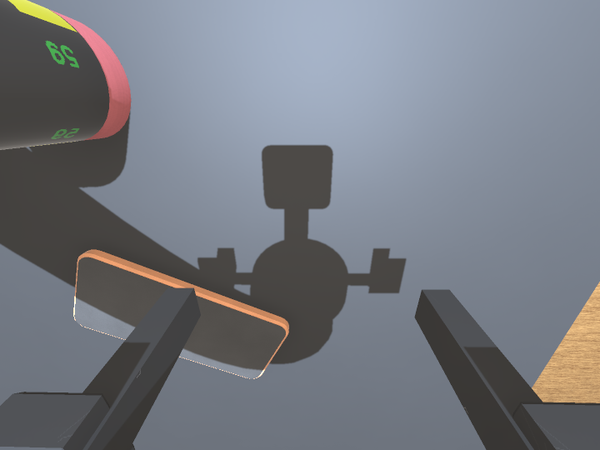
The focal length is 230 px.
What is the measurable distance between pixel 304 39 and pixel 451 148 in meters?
0.10

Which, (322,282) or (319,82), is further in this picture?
(322,282)

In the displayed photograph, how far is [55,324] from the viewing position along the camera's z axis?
7.76 inches

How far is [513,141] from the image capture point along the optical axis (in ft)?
0.41

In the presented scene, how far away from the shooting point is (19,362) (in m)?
0.22

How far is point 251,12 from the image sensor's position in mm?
106

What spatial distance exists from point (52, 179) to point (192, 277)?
4.03 inches

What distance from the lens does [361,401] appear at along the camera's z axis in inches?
9.14

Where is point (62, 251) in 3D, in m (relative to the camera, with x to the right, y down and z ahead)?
(-0.168, 0.019, 0.165)

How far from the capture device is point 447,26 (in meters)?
0.11

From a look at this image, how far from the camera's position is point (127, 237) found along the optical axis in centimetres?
15.9

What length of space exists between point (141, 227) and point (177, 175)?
0.156 feet

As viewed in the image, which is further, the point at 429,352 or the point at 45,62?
the point at 429,352

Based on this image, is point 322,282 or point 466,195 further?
point 322,282

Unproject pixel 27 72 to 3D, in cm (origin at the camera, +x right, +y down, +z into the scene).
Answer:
(-8.9, -5.0, 7.7)

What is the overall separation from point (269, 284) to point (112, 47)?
0.16 metres

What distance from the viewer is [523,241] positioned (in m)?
0.15
